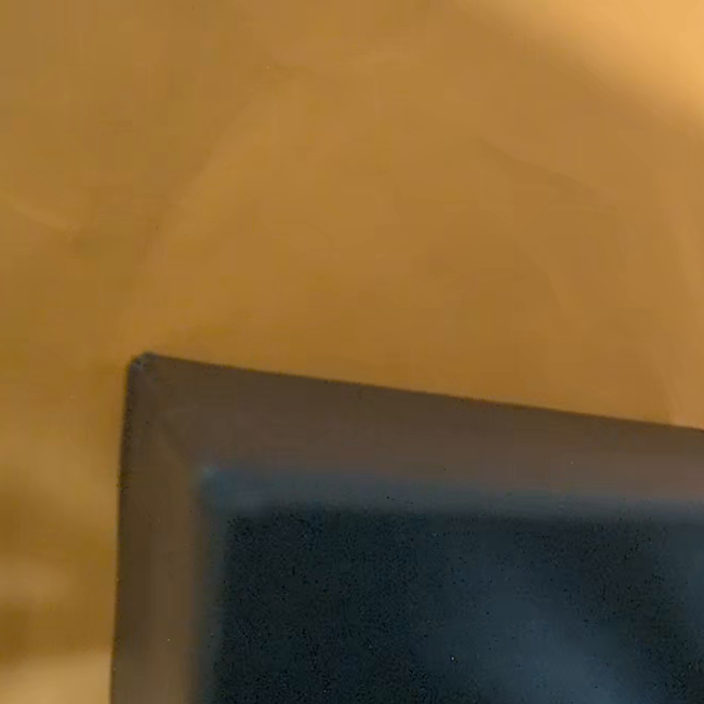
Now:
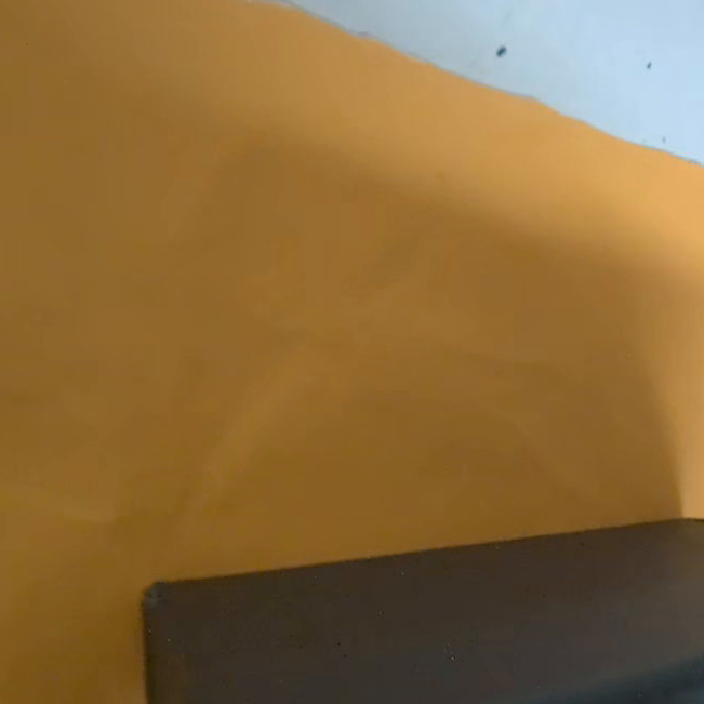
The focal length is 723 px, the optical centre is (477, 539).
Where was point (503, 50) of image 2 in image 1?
out of view
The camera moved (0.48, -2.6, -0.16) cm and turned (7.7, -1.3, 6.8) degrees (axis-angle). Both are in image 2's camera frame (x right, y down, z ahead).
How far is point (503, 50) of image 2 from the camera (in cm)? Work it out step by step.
In image 1: out of view, so can't triangulate
Estimated depth: about 14.5 cm
